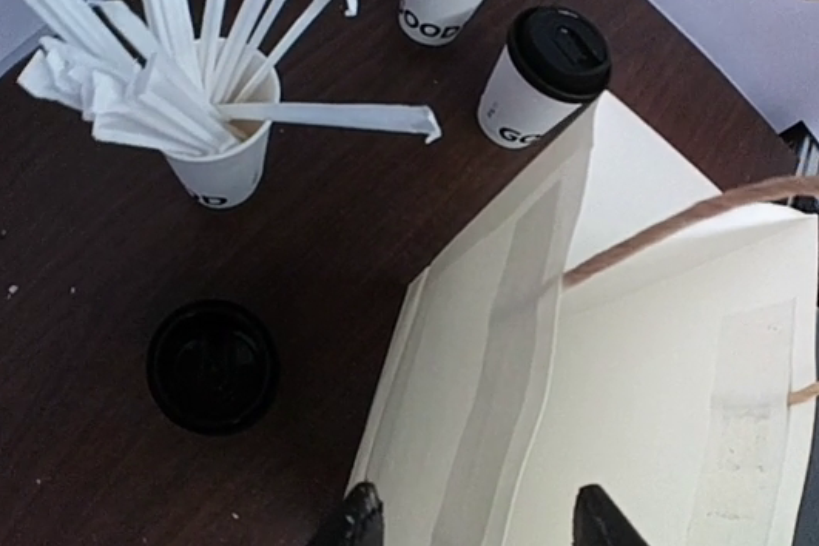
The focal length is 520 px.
Query: So is the loose black lid near (213, 364) left of the fingers, or right of them?
Result: left
